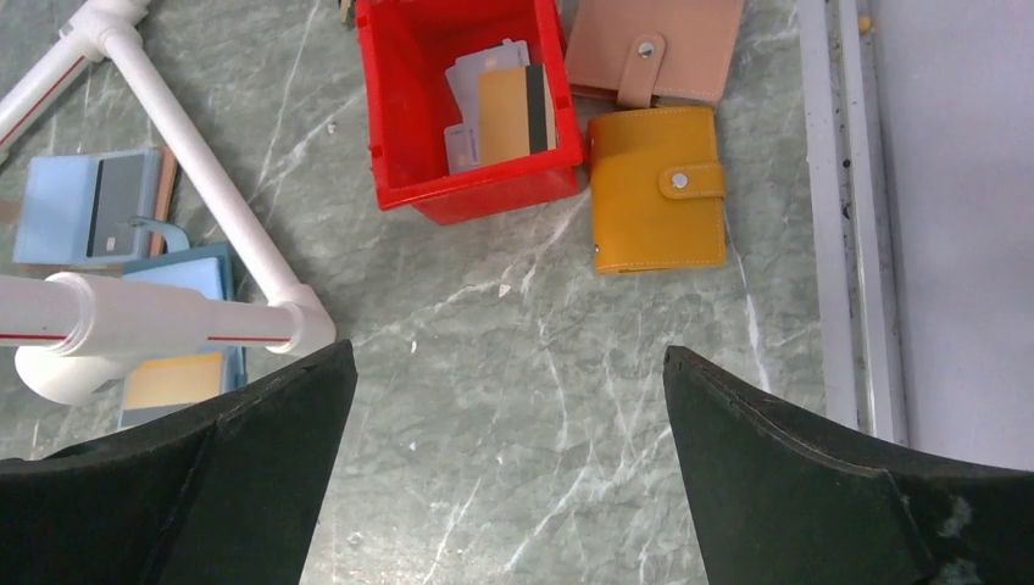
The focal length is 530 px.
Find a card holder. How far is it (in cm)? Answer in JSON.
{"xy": [655, 176], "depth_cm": 32.9}
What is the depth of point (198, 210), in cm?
42.9
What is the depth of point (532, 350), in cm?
35.0
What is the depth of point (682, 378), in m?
0.129
